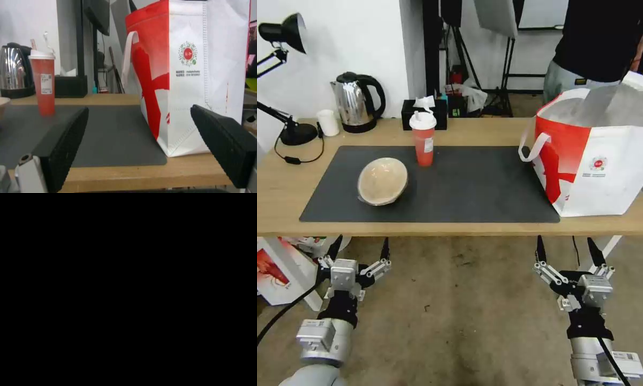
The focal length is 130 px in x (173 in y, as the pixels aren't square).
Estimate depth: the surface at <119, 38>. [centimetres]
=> 203.0 centimeters
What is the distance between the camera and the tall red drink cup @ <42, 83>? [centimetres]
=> 50.1 centimeters
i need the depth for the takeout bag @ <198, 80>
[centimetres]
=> 29.4 centimeters
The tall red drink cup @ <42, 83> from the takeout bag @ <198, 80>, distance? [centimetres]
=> 53.6 centimeters
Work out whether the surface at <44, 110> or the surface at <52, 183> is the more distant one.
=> the surface at <44, 110>
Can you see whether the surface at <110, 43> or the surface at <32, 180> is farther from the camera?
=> the surface at <110, 43>
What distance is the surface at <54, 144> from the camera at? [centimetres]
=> 7.4 centimeters
